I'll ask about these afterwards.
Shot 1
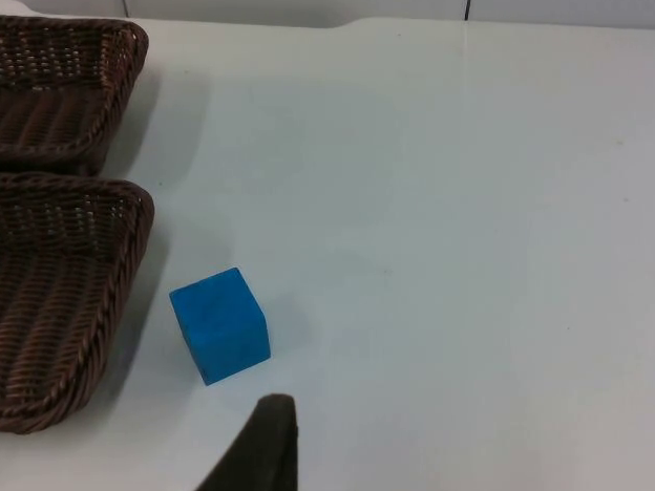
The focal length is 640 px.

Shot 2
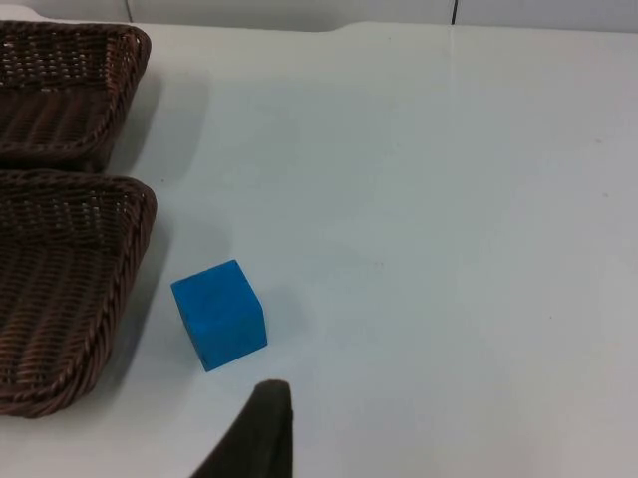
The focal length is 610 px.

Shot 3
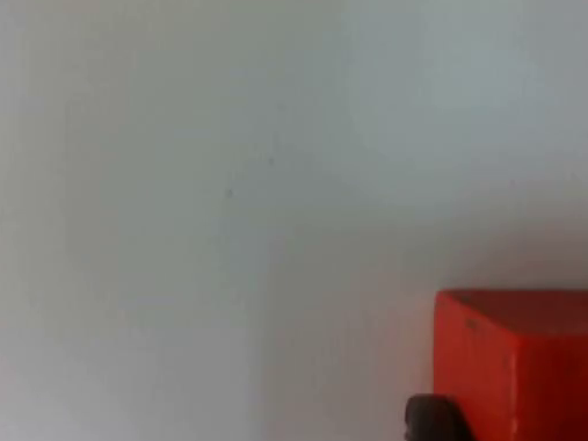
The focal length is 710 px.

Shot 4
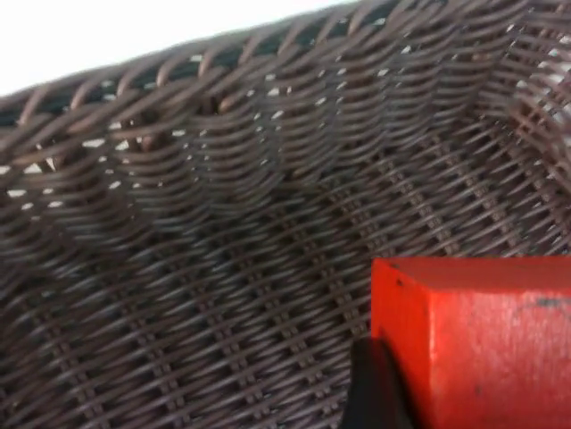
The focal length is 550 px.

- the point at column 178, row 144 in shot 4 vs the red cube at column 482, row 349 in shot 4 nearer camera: red cube at column 482, row 349 in shot 4
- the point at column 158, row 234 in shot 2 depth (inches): 20
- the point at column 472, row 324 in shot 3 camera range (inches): 4
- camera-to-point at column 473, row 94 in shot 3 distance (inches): 5
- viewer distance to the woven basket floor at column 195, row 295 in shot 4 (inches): 7
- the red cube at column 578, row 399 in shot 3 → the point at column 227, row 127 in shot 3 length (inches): 3
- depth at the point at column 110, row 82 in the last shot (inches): 6
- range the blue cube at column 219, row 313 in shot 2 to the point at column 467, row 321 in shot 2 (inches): 7
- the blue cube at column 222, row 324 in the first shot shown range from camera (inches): 16
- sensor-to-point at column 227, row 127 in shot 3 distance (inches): 5
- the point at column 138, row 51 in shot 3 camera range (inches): 5
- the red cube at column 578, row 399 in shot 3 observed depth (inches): 3
